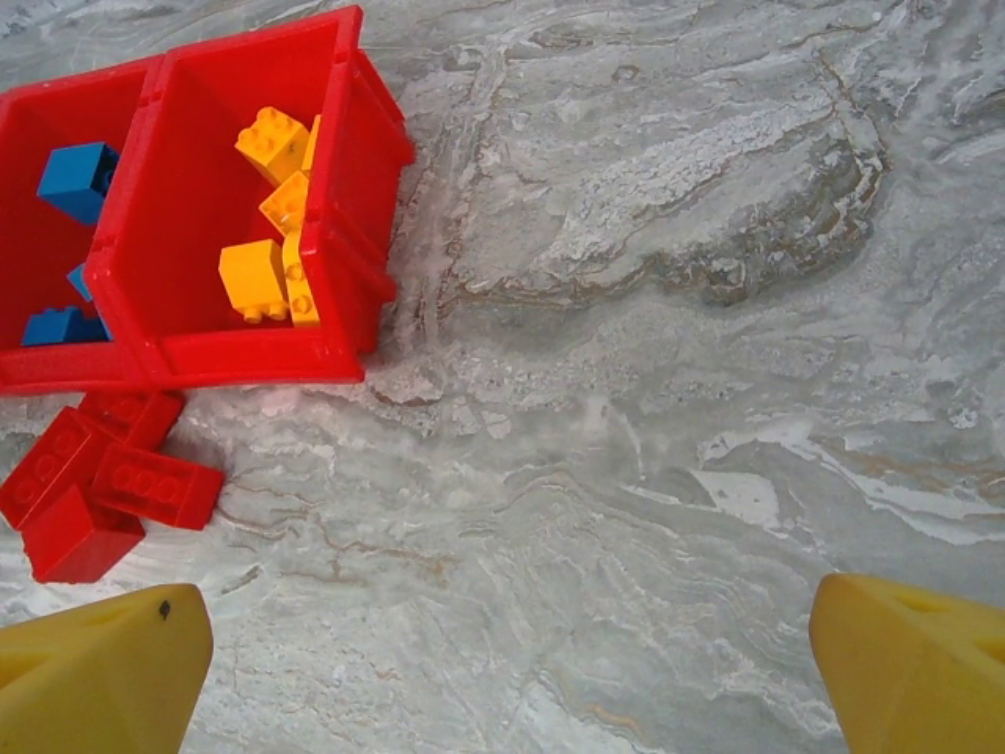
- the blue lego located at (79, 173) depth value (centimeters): 34.1
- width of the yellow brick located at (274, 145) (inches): 1.4
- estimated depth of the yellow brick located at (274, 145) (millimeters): 339
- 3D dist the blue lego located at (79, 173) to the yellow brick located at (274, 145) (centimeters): 11.2
